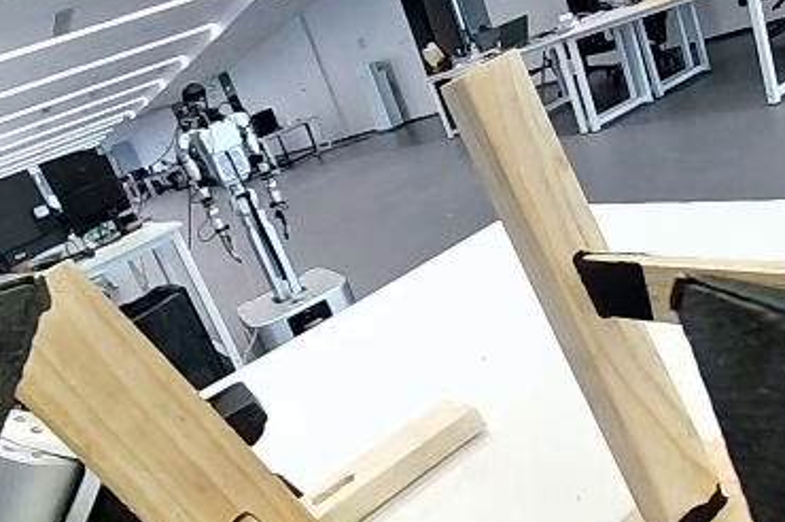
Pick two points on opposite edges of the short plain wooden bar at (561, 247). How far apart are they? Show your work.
Real size ≈ 21.2 cm
Edges: (477, 69), (687, 514)
Apparent size = √((687 − 477)² + (514 − 69)²) = 492 px
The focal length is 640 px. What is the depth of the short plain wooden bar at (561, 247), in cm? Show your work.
Depth = focal length × real size / apparent size = 640 × 21.2 / 492 = 27.6 cm
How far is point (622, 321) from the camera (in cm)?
29.2
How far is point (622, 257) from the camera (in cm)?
26.2
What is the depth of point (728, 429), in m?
0.082
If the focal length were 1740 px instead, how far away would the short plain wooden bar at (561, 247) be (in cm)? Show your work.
Depth = focal length × real size / apparent size = 1740 × 21.2 / 492 = 75.0 cm
